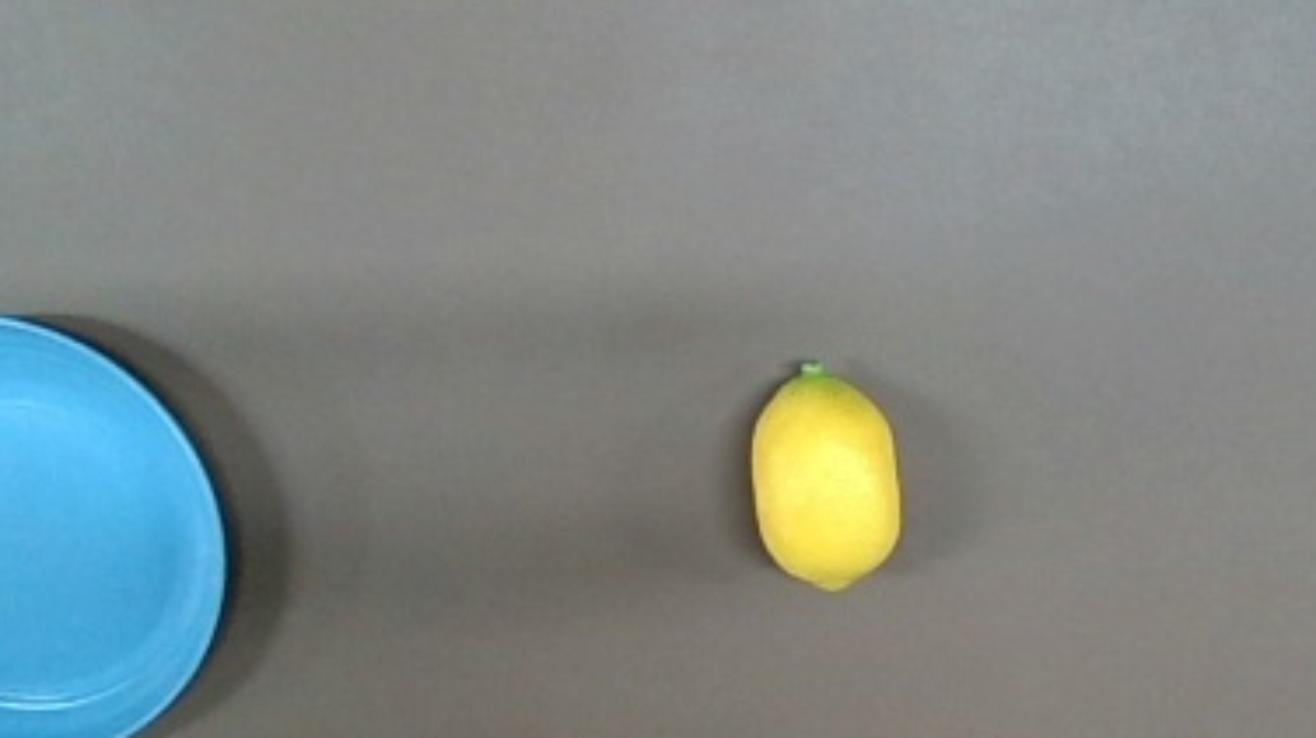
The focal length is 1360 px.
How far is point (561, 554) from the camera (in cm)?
59.4
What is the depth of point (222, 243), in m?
0.569
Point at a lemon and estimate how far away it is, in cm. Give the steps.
Pixel: (824, 452)
Edge pixels: (826, 369), (826, 589)
Size in the image = 589 − 369 = 220 px
Actual size ≈ 8.9 cm
Distance from the camera = focal length × actual size ÷ size in the image = 1360 × 8.9 ÷ 220 = 55.0 cm
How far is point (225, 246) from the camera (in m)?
0.569
